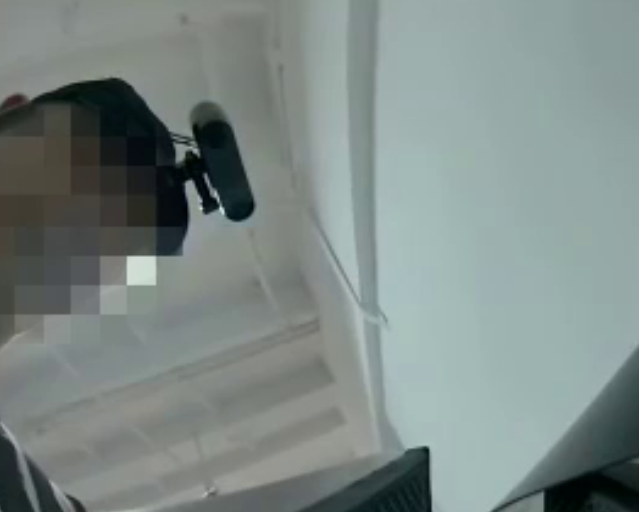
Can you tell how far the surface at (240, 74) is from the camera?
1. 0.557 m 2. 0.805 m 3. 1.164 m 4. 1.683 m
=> 4. 1.683 m
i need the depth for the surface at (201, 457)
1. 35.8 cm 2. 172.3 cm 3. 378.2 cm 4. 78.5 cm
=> 3. 378.2 cm
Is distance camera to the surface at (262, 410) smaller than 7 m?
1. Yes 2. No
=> 1. Yes
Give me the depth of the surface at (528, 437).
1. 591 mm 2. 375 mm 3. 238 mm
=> 1. 591 mm
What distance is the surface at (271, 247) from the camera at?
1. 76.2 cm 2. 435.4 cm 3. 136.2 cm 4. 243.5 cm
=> 4. 243.5 cm
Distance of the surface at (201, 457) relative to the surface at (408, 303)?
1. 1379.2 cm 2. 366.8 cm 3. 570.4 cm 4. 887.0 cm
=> 2. 366.8 cm
